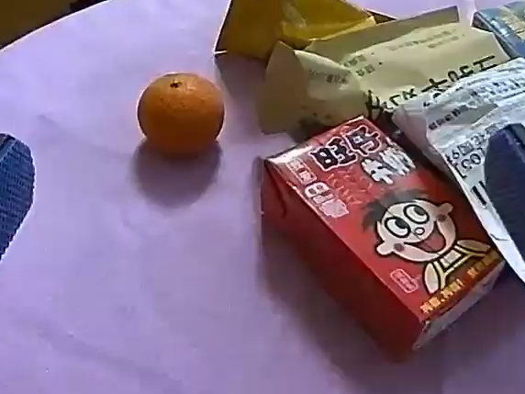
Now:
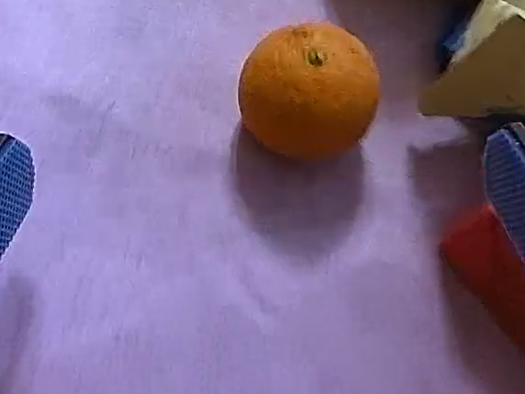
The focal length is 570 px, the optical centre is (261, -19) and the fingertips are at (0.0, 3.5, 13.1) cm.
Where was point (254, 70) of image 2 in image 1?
[145, 95]
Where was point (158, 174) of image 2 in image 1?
[88, 159]
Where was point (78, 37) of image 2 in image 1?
[59, 90]
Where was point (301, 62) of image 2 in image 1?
[169, 89]
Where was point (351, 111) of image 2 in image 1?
[197, 116]
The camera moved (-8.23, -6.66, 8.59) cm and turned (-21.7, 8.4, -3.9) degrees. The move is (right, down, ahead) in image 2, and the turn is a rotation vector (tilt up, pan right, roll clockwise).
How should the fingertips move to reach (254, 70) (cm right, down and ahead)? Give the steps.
In image 1: (145, 95)
Lens distortion: small
With the camera's turn undone = (145, 95) rotated by (21.7, -8.4, 3.9) degrees = (53, -135)
Parallax in y = -135 − 70 = -205 px
Pixels from centre = -135 − (-19) = -116 px
Depth = (focal length × move down − pixels from centre × move ahead) / parallax = (570 × (-6.66) − (-116) × 8.59) / (-205) = (-3796.2 − (-996.44)) / (-205) = -2799.76 / (-205) = 13.7 cm
Right of the camera = (x − centre x) × depth / focal length = (254 − 261) × 13.7 / 570 = -0.2 cm
Down from the camera = (y − centre y) × depth / focal length = (70 − (-19)) × 13.7 / 570 = 2.1 cm
Offset = (right, down, depth) − fingertips = (-0.2, 2.1, 13.7) − (0.0, 3.5, 13.1) = (-0.2, -1.4, 0.6) cm
Would the fingertips close on that exact spot? maybe
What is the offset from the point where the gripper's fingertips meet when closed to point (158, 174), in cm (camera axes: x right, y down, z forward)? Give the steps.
In image 1: (88, 159)
Lens distortion: significant, but it mostly cancels in the depth
With the camera's turn undone = (88, 159) rotated by (21.7, -8.4, 3.9) degrees = (-4, -74)
Parallax in y = -74 − 174 = -248 px
Pixels from centre = -74 − (-19) = -55 px
Depth = (focal length × move down − pixels from centre × move ahead) / parallax = (570 × (-6.66) − (-55) × 8.59) / (-248) = (-3796.2 − (-472.45)) / (-248) = -3323.75 / (-248) = 13.4 cm
Right of the camera ≈ -2.6 cm
Down from the camera ≈ 4.8 cm
Offset = (right, down, depth) − fingertips = (-2.6, 4.8, 13.4) − (0.0, 3.5, 13.1) = (-2.6, 1.3, 0.3) cm
Would the fingertips close on that exact spot? maybe
